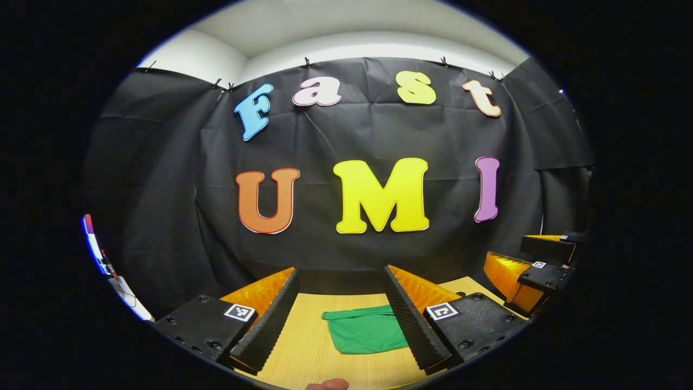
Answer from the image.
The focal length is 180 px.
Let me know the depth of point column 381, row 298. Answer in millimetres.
580 millimetres
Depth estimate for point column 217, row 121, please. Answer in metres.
0.656 metres
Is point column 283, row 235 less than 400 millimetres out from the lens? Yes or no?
no
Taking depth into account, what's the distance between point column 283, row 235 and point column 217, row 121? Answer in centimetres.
77.8 centimetres
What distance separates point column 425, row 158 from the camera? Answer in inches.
21.9 inches
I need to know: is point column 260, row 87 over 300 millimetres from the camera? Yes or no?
yes
